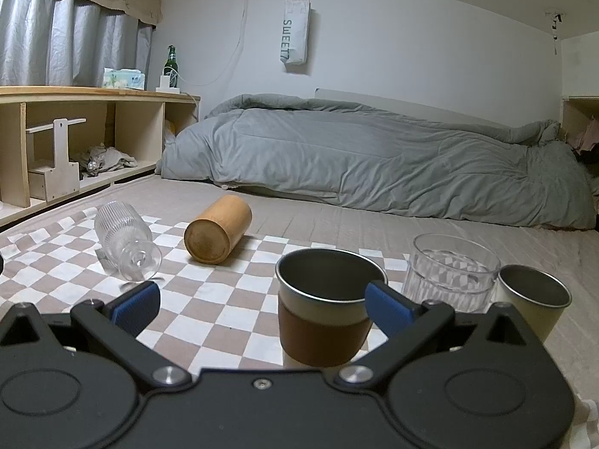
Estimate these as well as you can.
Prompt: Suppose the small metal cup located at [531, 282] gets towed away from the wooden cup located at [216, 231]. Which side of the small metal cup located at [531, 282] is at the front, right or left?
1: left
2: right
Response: 2

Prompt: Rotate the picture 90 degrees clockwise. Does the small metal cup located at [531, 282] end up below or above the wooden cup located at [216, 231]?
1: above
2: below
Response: 2

